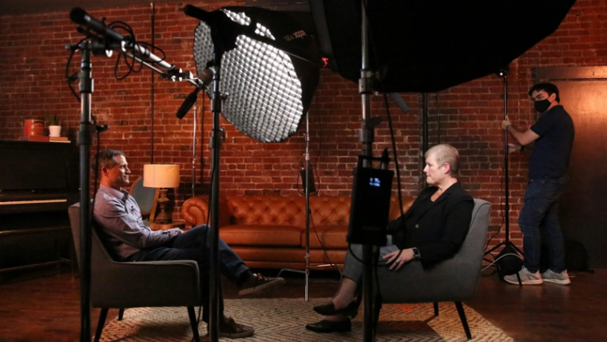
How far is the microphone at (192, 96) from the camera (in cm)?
136.7
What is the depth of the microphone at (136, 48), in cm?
106.2
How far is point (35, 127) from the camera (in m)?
4.746
